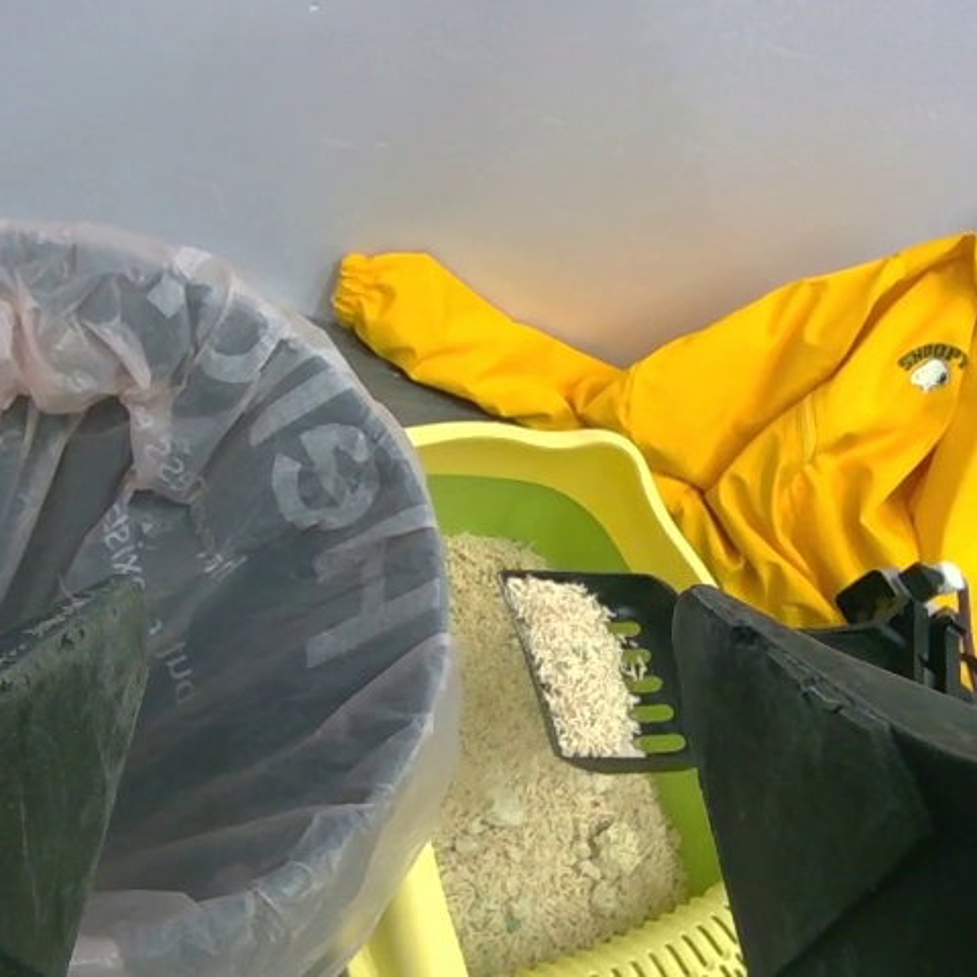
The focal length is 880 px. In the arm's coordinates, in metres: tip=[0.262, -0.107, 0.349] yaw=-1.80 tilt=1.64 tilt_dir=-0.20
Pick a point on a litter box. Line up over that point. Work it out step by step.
Litter box: pixel (552, 489)
Where the gripper would land: (238, 836)
Error right in the image ~ 0.200 m
Error up in the image ~ 0.318 m
Image right, in the arm's axes = (cos(yaw), sin(yaw)) = (cos(-1.80), sin(-1.80)) = (-0.227, -0.974)
Image up, in the arm's axes = (-sin(yaw), cos(yaw)) = (0.974, -0.227)
Move = error right * image right + error up * image up = 0.200 * (-0.227, -0.974) + 0.318 * (0.974, -0.227) = (0.264, -0.267) m
Goal = tip + move = (0.262, -0.107) + (0.264, -0.267) = (0.526, -0.374) m
Distance to move = sqrt(0.264**2 + (-0.267)**2) = 0.375 m
Lined up before moving (within 0.02 m)? 0.375 >= 0.02, so no
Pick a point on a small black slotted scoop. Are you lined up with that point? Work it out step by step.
Small black slotted scoop: pixel (636, 595)
Where the gripper would land: (238, 836)
Error right in the image ~ 0.196 m
Error up in the image ~ 0.183 m
Image right, in the arm's axes = (cos(yaw), sin(yaw)) = (cos(-1.80), sin(-1.80)) = (-0.227, -0.974)
Image up, in the arm's axes = (-sin(yaw), cos(yaw)) = (0.974, -0.227)
Move = error right * image right + error up * image up = 0.196 * (-0.227, -0.974) + 0.183 * (0.974, -0.227) = (0.134, -0.232) m
Goal = tip + move = (0.262, -0.107) + (0.134, -0.232) = (0.396, -0.339) m
Distance to move = sqrt(0.134**2 + (-0.232)**2) = 0.268 m
Lined up (within 0.02 m)? 0.268 >= 0.02, so no
